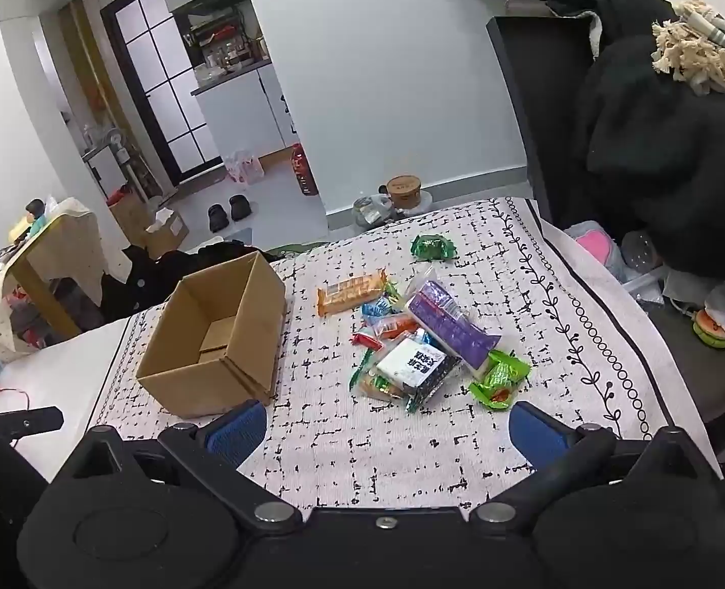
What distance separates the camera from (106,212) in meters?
1.658

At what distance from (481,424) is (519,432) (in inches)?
9.10

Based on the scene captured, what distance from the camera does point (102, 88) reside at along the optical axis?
2.310m

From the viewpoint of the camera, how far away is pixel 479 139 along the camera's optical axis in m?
1.445

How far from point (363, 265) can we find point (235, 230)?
1570 millimetres

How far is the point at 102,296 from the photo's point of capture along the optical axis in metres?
1.288

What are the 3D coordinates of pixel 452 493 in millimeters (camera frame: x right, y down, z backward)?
(75, 170, -285)

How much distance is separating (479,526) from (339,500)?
12.23 inches

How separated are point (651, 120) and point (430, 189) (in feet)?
4.210

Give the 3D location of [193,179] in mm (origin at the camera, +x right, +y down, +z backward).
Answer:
(-1521, -1037, -3062)

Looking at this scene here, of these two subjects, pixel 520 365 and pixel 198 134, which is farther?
pixel 198 134

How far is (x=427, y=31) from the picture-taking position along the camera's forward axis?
115.2 cm

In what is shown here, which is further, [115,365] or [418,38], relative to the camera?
[418,38]

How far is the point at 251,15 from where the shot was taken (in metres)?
2.263

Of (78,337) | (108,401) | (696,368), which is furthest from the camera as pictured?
(78,337)

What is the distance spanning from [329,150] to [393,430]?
1341 mm

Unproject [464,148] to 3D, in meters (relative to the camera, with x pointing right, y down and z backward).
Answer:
(0.419, -0.620, -1.474)

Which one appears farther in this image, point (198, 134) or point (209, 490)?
point (198, 134)

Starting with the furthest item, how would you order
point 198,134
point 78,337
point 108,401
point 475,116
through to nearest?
1. point 198,134
2. point 475,116
3. point 78,337
4. point 108,401

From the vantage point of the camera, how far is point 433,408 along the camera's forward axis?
368 mm

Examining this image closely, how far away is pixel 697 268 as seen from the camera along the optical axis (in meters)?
0.302

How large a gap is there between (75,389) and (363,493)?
0.664 m

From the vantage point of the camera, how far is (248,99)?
230.9 cm
